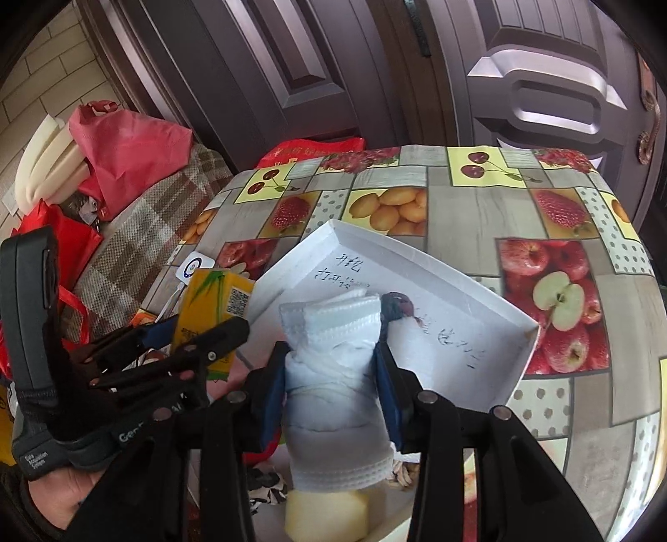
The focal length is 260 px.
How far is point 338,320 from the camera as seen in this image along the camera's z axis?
91 mm

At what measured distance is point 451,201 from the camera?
30.4cm

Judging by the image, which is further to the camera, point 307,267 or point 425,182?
point 425,182

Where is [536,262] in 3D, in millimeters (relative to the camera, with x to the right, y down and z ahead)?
(221, -21, 211)

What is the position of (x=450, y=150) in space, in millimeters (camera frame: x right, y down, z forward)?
(208, -228, 372)

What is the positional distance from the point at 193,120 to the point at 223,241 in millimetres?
467

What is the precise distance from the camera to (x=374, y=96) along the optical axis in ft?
1.75

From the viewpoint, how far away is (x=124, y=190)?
16.73 inches

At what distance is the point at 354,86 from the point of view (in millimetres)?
528

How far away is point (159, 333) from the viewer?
0.15 metres

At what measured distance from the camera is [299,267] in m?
0.30

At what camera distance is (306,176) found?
0.46m

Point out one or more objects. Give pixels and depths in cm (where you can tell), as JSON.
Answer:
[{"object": "desk", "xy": [480, 209], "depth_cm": 28.0}, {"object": "pale yellow sponge", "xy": [325, 517]}]

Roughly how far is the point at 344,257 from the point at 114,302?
53.1 cm

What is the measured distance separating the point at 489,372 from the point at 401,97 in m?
0.53

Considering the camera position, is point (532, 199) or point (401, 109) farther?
point (401, 109)

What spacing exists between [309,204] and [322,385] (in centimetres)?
34.0

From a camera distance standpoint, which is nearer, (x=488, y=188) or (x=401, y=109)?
(x=488, y=188)
